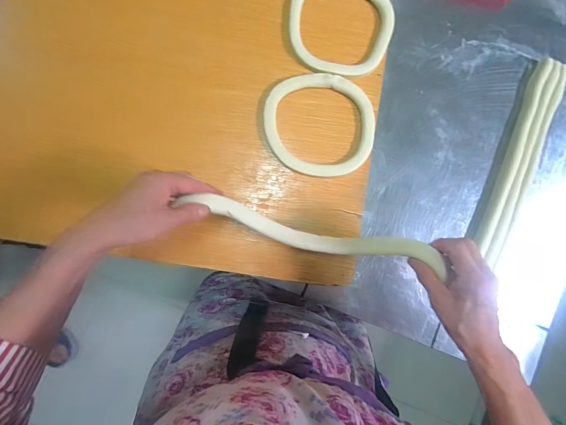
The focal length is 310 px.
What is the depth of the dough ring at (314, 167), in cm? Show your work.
Endpoints: (262, 124), (375, 124)
True span ≈ 18.5 cm
Span in pixels = 375 - 262 = 113 px
Depth = focal length × true span / span in pixels = 310 × 18.5 / 113 = 50.8 cm
